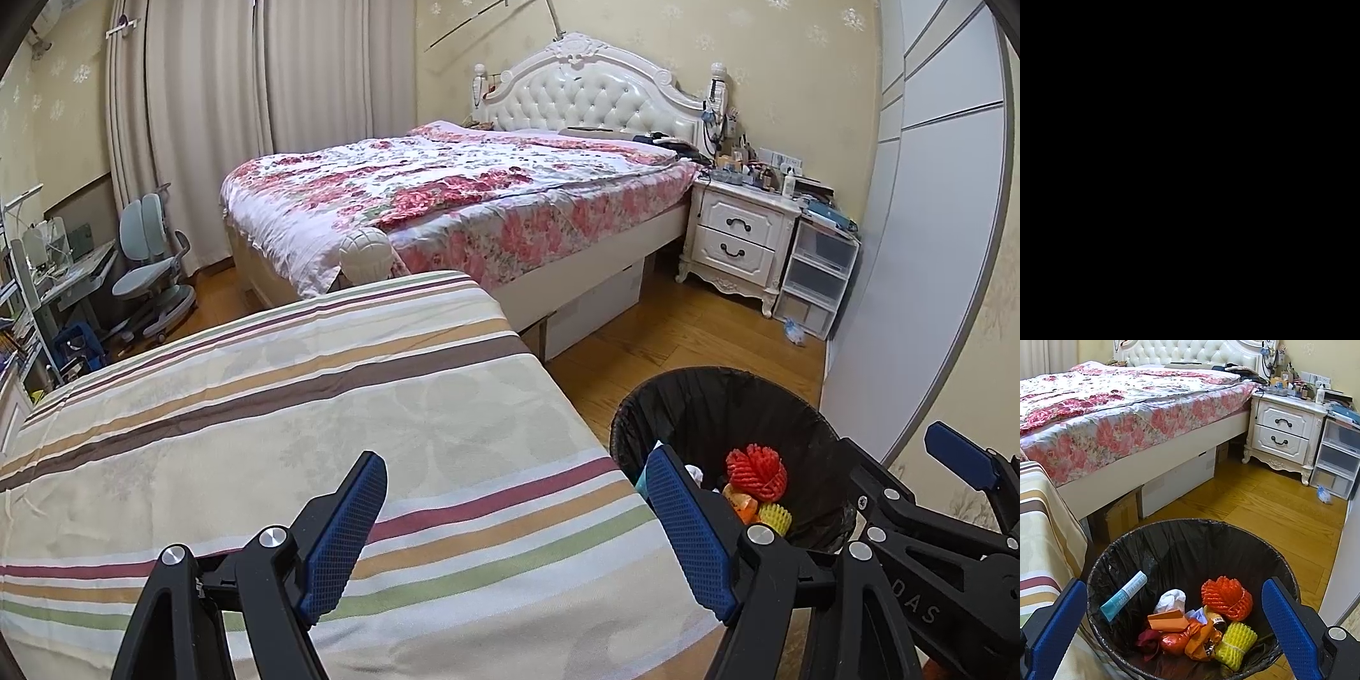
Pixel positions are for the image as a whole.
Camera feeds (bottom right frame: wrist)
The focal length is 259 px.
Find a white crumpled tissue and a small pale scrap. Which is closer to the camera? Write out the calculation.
White crumpled tissue: at (1170, 601), depth ≈ 38.1 cm
Small pale scrap: at (1322, 493), depth ≈ 153.2 cm
Comparison: 38.1 < 153.2
Answer: white crumpled tissue
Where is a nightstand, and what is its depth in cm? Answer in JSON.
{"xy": [1285, 432], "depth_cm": 160.3}
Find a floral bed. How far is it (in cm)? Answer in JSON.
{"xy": [1099, 410], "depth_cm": 84.6}
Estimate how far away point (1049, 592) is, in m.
0.218
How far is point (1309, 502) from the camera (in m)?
1.523
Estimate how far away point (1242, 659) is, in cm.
32.2
